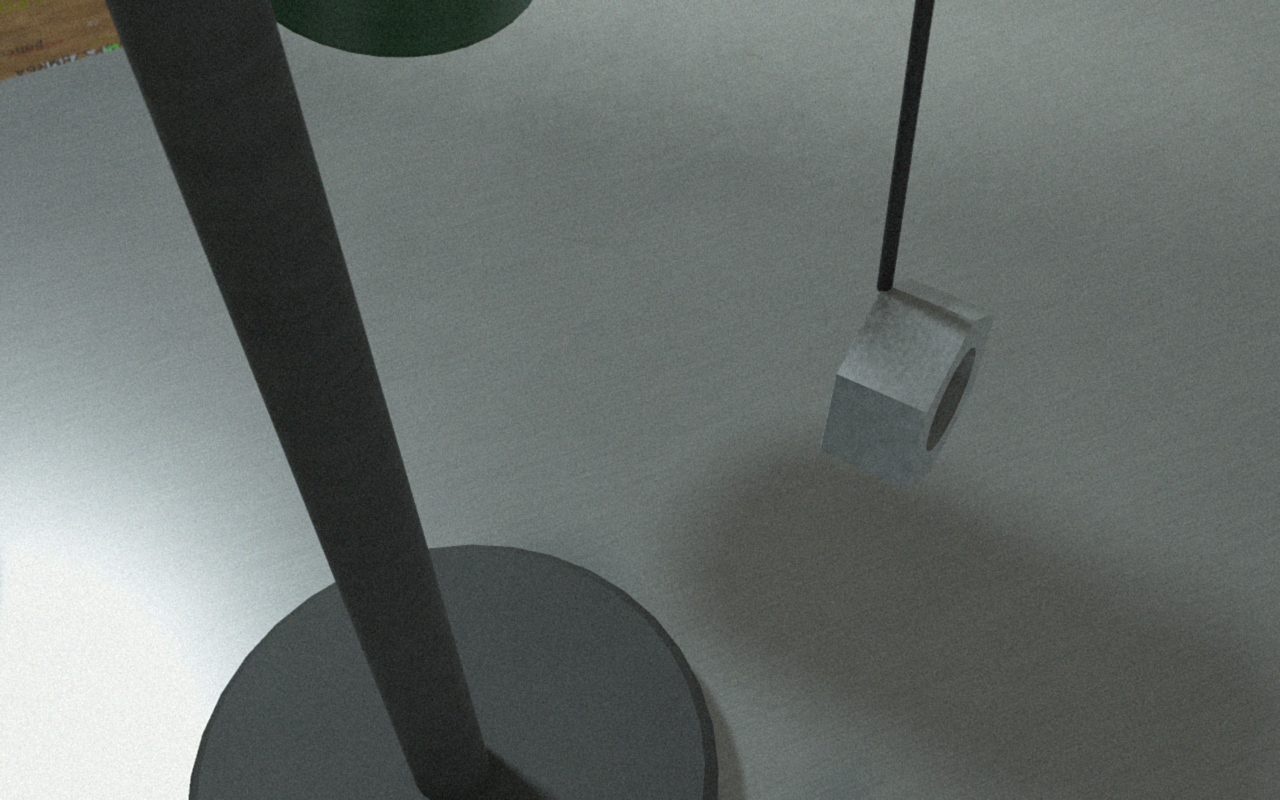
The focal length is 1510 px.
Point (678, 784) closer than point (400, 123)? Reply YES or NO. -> YES
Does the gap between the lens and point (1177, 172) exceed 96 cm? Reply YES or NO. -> NO
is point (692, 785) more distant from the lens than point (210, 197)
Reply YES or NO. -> YES
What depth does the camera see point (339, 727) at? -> 34.0 cm
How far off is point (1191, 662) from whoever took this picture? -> 35.6 cm
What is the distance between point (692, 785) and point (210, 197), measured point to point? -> 19.5 cm
